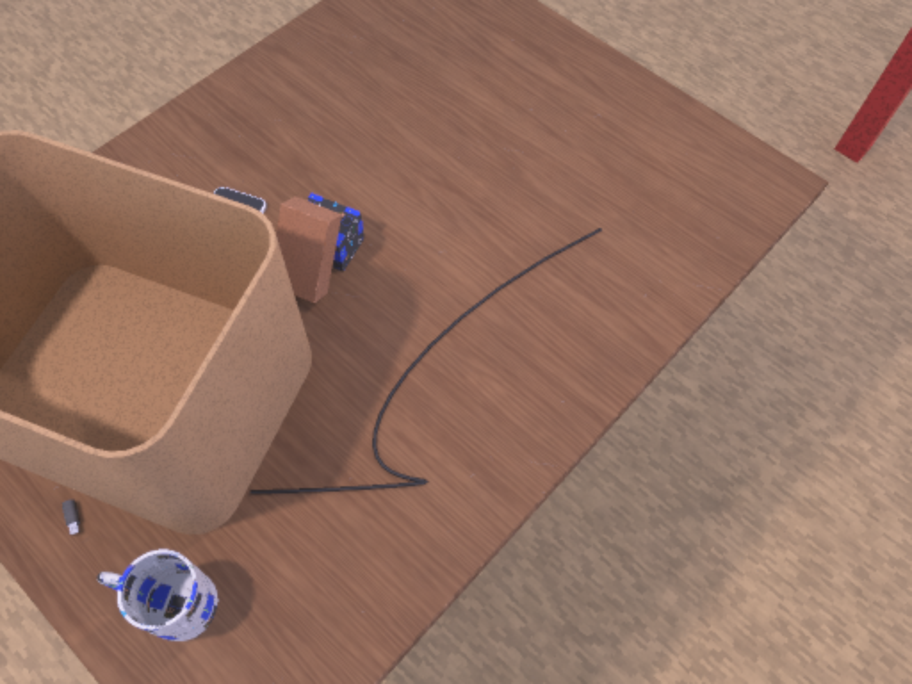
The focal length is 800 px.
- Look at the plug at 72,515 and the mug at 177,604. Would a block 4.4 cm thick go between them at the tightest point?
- Yep
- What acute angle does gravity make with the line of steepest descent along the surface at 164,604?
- 90°
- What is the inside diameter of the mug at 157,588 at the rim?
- 6.6 cm
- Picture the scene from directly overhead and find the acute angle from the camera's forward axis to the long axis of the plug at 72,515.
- 26°
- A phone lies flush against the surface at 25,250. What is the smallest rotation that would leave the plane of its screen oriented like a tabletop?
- 90°
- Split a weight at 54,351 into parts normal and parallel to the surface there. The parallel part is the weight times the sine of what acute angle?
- 0°
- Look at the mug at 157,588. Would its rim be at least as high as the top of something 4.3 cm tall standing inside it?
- Yep
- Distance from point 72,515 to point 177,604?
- 15.4 cm
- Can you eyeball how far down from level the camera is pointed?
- 62°
